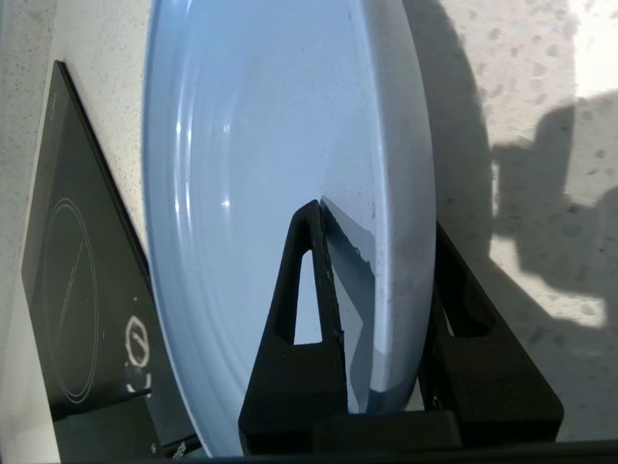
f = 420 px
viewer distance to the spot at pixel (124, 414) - 31 centimeters
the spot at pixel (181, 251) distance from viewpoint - 23 centimeters
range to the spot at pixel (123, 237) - 31 centimeters
